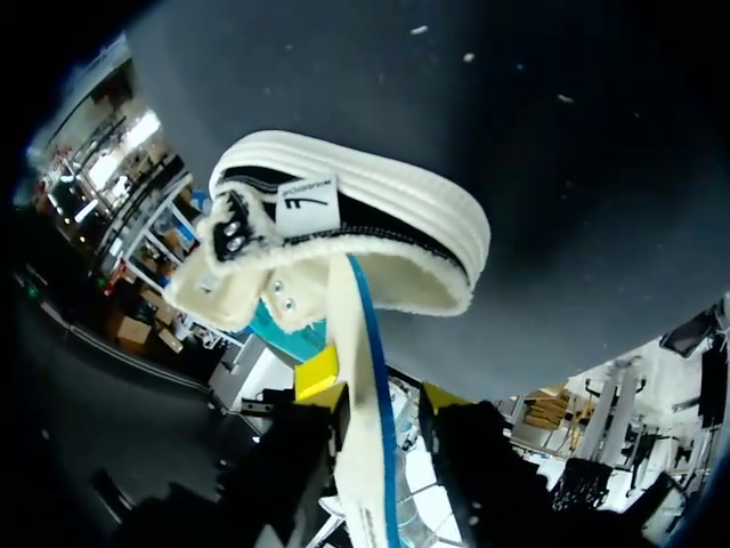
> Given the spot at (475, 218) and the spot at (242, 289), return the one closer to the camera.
spot at (475, 218)
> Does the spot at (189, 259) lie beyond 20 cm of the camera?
No
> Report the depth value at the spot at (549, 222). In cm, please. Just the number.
9.7
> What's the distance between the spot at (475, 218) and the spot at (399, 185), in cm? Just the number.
4.3
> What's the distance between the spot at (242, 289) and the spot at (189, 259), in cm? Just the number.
6.3
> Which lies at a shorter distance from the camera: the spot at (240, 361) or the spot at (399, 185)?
spot at (399, 185)
